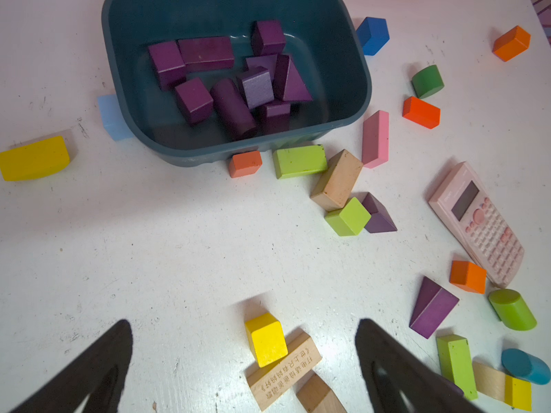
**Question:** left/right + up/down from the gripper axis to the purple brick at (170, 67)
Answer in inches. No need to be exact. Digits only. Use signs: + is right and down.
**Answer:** (-3, -4)

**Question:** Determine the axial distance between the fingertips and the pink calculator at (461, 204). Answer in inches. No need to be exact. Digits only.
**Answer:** 8

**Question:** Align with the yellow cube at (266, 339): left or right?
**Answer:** right

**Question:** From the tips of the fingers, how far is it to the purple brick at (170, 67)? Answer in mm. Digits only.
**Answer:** 233

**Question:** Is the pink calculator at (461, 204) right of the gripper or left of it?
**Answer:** right

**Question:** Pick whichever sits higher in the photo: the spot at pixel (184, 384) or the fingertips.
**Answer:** the fingertips

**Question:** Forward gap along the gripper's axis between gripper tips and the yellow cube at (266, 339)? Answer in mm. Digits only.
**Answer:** 72

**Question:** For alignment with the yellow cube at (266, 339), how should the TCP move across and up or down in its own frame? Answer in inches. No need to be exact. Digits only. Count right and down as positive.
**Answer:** (1, 4)

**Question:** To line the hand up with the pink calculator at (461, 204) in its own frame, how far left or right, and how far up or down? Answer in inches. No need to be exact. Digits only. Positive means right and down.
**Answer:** (11, 2)

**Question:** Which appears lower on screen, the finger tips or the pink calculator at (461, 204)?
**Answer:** the finger tips

